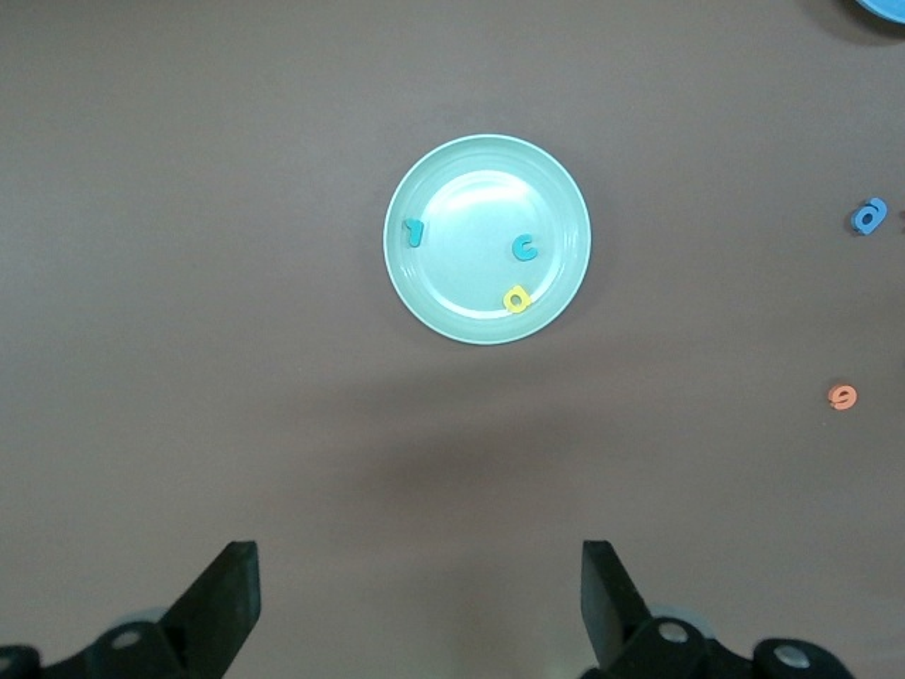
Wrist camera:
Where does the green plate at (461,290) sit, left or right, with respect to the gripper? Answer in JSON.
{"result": "right"}

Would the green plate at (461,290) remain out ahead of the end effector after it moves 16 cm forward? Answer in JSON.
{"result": true}

